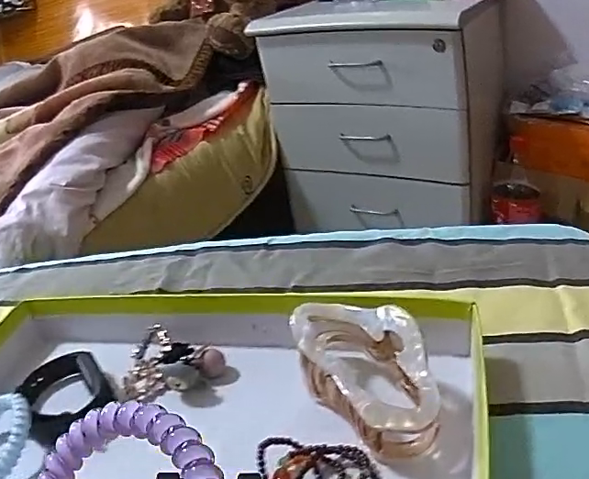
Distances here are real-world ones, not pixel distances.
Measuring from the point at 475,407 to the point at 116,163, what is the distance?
0.802m

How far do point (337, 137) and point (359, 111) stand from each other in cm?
7.4

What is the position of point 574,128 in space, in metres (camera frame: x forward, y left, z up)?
(1.055, -0.580, 0.249)

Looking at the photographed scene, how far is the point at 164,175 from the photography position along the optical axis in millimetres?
955

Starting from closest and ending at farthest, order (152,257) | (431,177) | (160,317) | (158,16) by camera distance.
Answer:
(160,317) < (152,257) < (431,177) < (158,16)

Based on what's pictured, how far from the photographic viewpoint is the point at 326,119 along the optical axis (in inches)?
41.89

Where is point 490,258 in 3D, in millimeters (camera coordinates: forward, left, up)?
(364, -131, -8)

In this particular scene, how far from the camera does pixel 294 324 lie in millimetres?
265

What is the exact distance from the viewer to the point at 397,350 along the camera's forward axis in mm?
250

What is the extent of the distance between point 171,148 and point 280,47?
28.0 cm

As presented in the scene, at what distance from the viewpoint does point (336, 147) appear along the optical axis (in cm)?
108.4

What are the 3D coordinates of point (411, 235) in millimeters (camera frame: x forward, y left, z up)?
(401, -84, 5)

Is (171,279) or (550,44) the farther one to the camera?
(550,44)

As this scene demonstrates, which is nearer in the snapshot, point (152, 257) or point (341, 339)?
point (341, 339)

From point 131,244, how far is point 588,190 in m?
0.898

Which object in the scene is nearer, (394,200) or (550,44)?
(394,200)

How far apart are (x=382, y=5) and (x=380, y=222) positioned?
435 mm

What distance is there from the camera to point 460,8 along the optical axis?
92.4 centimetres

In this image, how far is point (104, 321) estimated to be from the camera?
33.0 centimetres

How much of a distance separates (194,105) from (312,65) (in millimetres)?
270

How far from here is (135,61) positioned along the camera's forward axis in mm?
1122

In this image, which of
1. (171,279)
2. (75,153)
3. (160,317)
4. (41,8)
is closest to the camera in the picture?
(160,317)

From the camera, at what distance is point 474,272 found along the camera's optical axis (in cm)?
35.2
